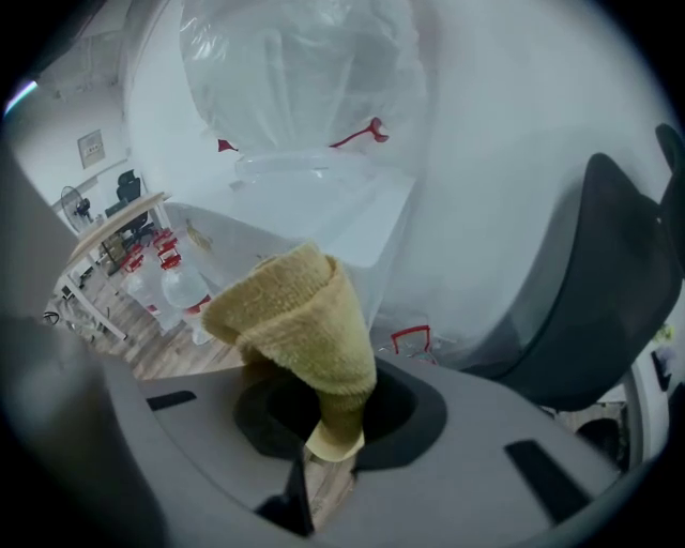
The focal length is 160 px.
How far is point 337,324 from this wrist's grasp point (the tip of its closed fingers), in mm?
53

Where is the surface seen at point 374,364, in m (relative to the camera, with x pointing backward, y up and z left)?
(-0.074, -0.047, -0.014)

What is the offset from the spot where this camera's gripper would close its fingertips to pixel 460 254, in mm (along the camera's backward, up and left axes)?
(-187, 89, -243)

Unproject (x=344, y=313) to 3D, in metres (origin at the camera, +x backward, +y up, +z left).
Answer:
(-0.067, -0.017, 0.001)

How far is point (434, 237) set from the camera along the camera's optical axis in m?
0.299

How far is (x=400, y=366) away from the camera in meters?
0.076

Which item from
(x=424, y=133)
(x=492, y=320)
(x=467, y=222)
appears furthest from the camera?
(x=492, y=320)

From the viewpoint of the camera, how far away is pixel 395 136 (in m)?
0.225

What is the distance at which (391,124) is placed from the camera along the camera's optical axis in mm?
215

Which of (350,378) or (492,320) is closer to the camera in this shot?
(350,378)

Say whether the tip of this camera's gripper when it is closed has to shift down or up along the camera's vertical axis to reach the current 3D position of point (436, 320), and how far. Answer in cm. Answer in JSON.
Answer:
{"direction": "down", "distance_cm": 8.2}

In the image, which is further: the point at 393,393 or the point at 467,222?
the point at 467,222

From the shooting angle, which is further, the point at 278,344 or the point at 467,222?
the point at 467,222

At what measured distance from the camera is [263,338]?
0.061 m

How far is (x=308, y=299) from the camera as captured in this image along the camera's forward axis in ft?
0.212

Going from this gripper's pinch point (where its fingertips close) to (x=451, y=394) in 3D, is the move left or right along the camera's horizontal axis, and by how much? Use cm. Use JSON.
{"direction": "right", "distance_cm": 5.0}

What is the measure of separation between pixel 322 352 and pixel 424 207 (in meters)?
0.305

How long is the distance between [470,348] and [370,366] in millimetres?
541

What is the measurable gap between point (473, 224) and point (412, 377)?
12.25 inches

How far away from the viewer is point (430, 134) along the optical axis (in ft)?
0.658

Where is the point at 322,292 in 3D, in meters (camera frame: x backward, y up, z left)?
(-0.064, -0.008, 0.009)

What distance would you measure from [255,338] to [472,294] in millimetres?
431

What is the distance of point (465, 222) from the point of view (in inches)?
10.12

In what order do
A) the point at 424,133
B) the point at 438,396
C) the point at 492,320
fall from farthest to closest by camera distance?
1. the point at 492,320
2. the point at 424,133
3. the point at 438,396

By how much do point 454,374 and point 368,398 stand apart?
0.157 feet

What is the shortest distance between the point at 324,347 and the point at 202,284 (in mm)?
977

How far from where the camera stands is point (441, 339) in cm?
42.6
